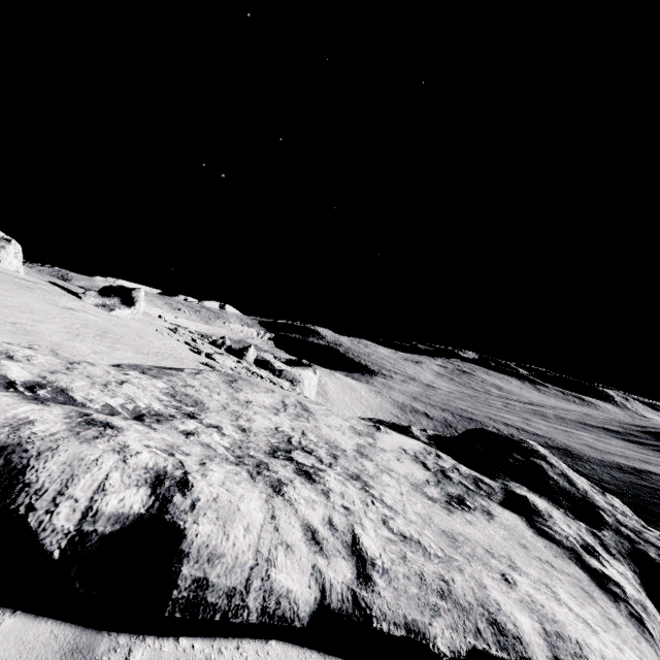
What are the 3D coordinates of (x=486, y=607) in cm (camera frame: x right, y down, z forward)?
(243, 433, 514)

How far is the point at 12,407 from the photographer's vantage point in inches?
157

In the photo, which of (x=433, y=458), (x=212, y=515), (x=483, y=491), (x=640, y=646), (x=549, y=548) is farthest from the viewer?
(x=433, y=458)

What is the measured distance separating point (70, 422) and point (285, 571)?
335 cm

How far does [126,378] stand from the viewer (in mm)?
7738

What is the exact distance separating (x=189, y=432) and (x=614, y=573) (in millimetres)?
10882

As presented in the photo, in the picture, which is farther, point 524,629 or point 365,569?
point 524,629

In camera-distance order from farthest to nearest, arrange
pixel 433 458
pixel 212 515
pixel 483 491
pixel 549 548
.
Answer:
1. pixel 433 458
2. pixel 483 491
3. pixel 549 548
4. pixel 212 515

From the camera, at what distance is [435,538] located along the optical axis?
653 centimetres

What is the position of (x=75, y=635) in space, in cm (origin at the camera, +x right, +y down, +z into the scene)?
(-221, 266, 288)

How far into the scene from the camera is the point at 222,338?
140 ft

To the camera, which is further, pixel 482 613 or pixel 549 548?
pixel 549 548

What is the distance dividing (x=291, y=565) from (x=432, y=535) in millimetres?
3773

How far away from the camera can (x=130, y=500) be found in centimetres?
360

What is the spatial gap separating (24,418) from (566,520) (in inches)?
529

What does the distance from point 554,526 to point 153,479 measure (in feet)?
35.2

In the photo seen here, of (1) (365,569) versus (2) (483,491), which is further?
(2) (483,491)

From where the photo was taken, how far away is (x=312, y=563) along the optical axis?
14.0 ft

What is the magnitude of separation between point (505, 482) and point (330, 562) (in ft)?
31.2

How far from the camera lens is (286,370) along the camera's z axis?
5294 cm

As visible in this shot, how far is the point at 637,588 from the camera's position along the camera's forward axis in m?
8.36

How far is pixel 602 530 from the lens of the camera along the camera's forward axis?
408 inches

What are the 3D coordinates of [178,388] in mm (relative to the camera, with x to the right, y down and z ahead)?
(-4285, 1653, 9359)
